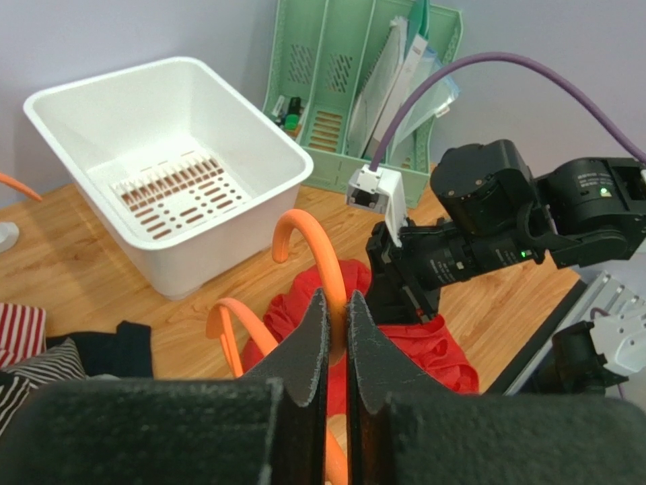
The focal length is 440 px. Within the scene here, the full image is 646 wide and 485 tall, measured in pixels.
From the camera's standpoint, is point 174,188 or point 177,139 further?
point 177,139

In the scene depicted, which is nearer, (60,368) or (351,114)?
(60,368)

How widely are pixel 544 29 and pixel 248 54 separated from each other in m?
0.536

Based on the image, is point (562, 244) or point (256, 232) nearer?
point (562, 244)

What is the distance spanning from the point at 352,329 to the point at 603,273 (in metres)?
0.899

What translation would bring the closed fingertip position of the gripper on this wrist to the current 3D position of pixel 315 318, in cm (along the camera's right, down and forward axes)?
(-0.8, 0.0, -3.3)

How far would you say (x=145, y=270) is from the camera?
601mm

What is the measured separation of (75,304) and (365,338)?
0.641 m

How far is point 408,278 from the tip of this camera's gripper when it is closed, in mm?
266

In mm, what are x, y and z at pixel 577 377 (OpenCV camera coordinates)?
(321, 170, 532)

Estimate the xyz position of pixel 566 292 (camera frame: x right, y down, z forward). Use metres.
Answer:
(0.450, 0.091, 0.780)

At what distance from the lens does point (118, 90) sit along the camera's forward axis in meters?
0.710

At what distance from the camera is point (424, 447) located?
31 mm

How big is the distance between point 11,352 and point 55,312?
108 millimetres

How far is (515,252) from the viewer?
1.187 ft

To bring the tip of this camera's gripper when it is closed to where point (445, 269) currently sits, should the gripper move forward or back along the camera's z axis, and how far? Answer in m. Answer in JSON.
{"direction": "forward", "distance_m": 0.246}

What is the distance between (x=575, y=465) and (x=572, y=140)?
84.6 centimetres

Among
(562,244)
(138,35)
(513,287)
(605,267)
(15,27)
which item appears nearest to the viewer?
(562,244)

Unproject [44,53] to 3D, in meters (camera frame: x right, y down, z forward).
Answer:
(-0.387, -0.263, 0.623)

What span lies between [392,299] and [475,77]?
22.82 inches

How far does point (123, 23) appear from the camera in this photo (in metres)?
0.670

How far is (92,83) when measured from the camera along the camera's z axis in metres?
0.675

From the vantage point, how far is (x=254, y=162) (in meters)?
0.746

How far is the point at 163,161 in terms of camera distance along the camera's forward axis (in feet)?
2.609

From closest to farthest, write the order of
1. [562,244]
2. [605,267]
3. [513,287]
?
[562,244]
[513,287]
[605,267]

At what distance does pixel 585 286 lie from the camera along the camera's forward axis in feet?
2.620

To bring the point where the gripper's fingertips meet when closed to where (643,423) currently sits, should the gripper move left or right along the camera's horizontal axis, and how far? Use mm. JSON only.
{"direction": "right", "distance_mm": 18}
